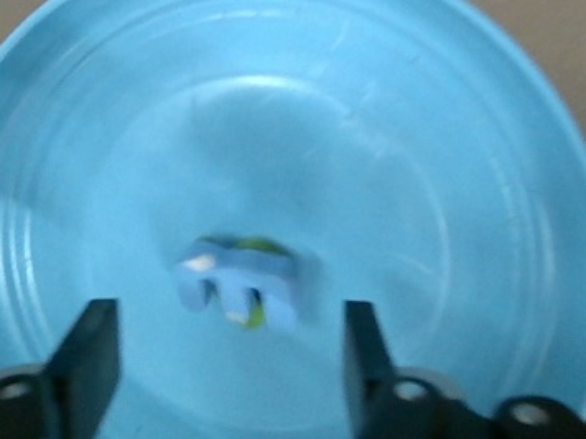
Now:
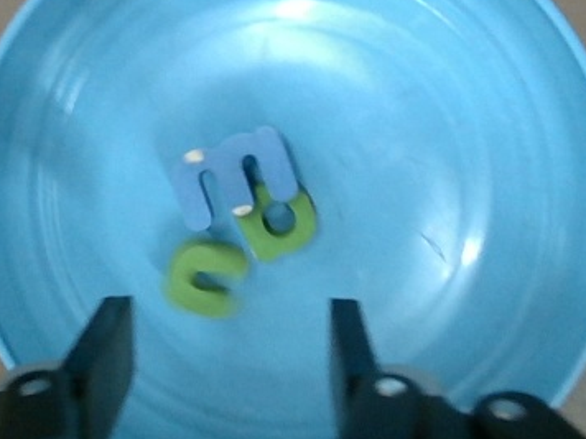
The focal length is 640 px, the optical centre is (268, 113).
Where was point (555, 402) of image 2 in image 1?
[585, 405]
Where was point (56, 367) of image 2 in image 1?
on the gripper
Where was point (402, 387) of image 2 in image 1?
on the gripper
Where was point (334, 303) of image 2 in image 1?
on the gripper
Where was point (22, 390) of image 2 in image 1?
on the gripper
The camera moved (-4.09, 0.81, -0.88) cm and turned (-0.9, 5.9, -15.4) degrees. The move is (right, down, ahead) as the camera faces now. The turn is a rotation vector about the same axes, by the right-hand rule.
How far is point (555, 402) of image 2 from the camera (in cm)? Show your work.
Same point in image 1: (585, 405)
Lens distortion: small
Corrected for the turn = (585, 405) rotated by (0.9, -5.9, 15.4) degrees = (423, 444)
Parallax in x = 423 − 555 = -132 px
Pixels from centre = 423 − 268 = 155 px
Depth = (focal length × move right − pixels from centre × move ahead) / parallax = (640 × (-4.09) − 155 × (-0.88)) / (-132) = (-2617.6 − (-136.4)) / (-132) = -2481.2 / (-132) = 18.8 cm
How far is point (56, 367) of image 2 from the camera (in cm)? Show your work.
Same point in image 1: it moves with the camera, so can't triangulate
Depth by eye ≈ 12.4 cm
